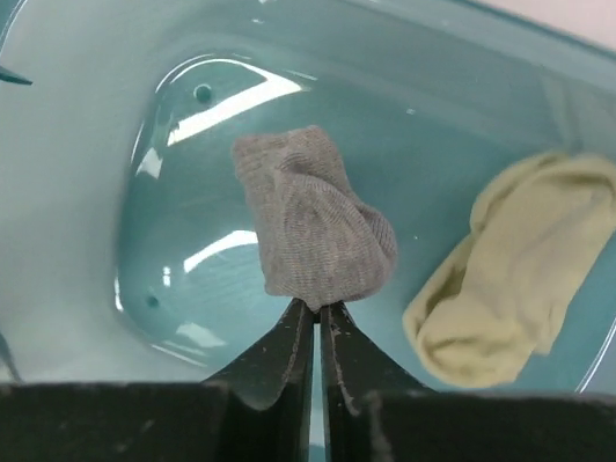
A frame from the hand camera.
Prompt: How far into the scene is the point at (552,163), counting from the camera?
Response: 23 centimetres

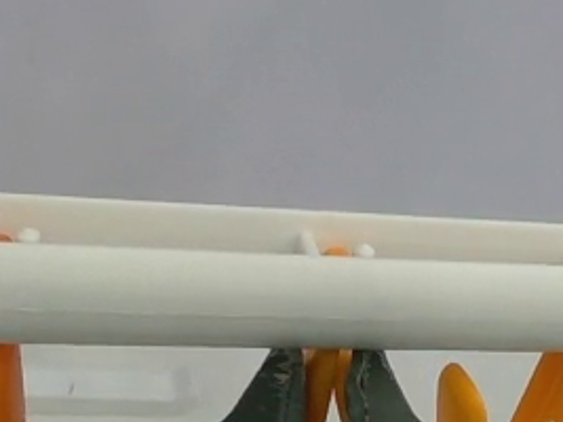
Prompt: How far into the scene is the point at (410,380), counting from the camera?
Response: 71 centimetres

